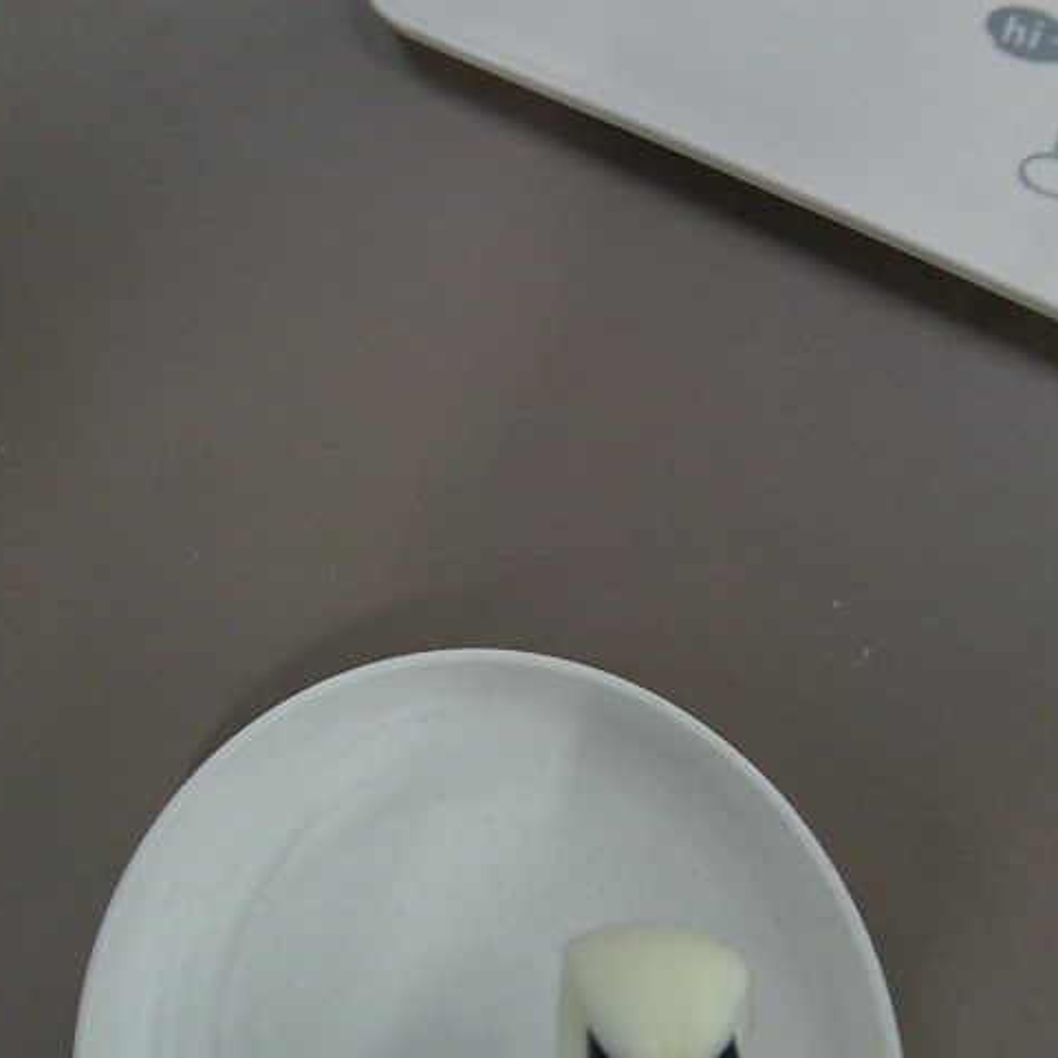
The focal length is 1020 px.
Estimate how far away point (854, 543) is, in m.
0.272
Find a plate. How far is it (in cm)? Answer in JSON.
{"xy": [371, 880], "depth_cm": 27.2}
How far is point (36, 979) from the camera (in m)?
0.287
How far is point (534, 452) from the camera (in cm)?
29.3
